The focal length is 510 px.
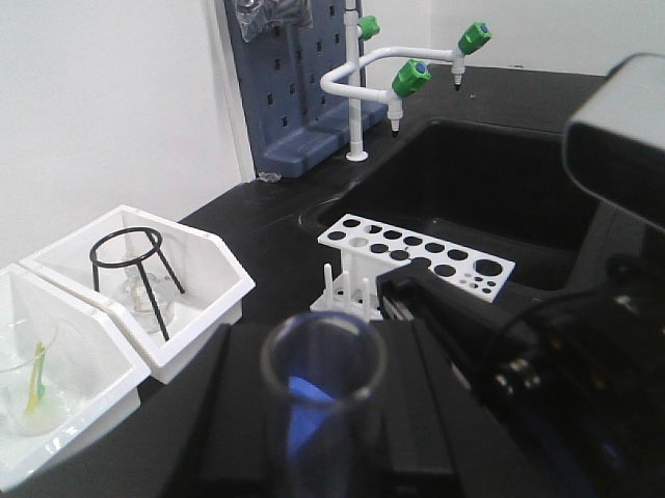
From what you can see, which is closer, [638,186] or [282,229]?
[638,186]

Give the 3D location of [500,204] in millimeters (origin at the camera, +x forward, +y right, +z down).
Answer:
(1108, 385, -48)

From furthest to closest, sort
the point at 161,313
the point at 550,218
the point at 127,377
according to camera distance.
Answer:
the point at 550,218 → the point at 161,313 → the point at 127,377

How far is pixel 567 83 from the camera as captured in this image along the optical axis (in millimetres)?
1293

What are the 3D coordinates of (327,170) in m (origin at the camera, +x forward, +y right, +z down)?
(1.014, 0.011, -0.113)

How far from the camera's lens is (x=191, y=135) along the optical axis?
2.881ft

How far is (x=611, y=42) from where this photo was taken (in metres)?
1.276

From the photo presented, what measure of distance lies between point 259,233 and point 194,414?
76.4 cm

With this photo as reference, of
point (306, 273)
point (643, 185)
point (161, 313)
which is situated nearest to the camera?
point (643, 185)

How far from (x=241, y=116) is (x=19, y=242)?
1.415 feet

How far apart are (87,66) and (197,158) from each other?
0.245m

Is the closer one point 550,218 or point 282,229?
point 282,229

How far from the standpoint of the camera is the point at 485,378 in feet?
0.666

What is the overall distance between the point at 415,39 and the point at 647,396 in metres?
1.462

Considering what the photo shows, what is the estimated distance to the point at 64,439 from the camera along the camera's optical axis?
0.460 meters

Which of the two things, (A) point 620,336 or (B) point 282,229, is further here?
(B) point 282,229

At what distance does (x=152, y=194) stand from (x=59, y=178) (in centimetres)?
15.7

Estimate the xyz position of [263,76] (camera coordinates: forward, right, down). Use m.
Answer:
(0.945, -0.109, -0.280)

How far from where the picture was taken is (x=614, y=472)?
166 mm

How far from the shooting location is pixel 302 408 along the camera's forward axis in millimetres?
76

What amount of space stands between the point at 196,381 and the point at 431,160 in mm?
1128

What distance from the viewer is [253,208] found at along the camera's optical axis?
915 mm

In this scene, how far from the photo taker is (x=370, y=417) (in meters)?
0.078
